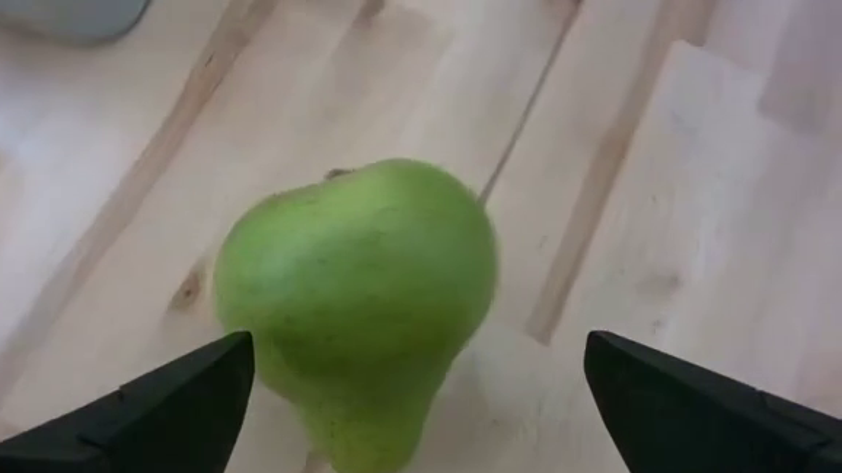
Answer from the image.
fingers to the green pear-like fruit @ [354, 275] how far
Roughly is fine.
~2 centimetres
